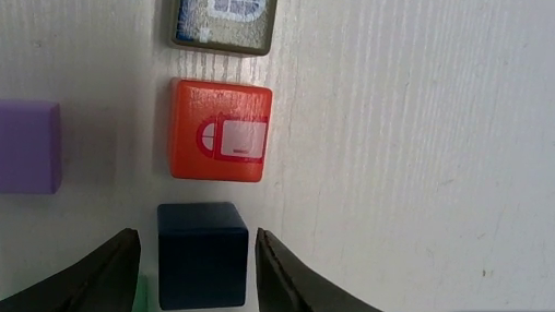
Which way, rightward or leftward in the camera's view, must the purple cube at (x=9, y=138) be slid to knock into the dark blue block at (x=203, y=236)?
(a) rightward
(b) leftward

(a) rightward

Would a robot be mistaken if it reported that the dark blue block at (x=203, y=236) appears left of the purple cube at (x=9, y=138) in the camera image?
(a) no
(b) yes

(b) yes

